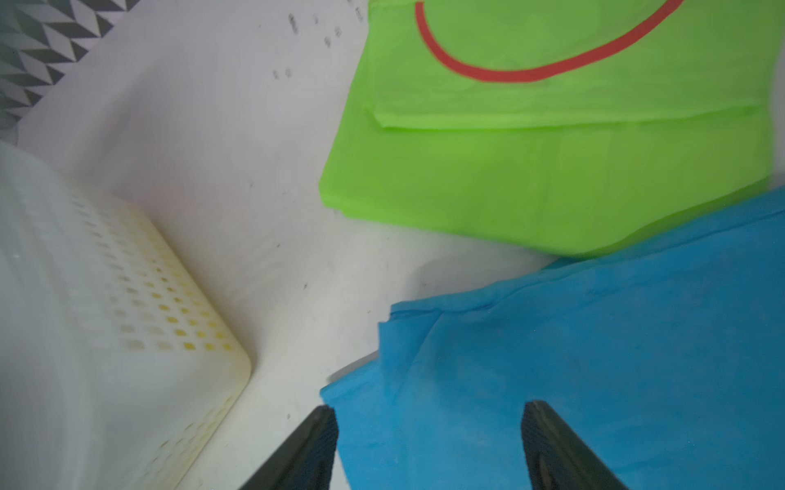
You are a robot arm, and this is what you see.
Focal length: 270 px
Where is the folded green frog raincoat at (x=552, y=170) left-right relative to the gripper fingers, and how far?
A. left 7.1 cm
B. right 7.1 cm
B.
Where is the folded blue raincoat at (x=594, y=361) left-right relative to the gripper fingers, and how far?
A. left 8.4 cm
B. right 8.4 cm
B.
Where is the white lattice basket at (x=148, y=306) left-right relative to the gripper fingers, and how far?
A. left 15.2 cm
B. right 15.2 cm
A.
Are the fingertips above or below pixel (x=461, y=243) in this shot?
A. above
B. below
B.
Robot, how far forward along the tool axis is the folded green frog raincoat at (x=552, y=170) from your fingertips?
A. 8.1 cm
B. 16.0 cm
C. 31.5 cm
A.
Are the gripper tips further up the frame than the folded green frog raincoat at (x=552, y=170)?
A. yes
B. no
B.
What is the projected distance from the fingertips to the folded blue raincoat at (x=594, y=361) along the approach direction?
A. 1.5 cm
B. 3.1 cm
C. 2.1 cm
B.
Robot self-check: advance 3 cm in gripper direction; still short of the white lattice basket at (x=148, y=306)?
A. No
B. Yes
B.
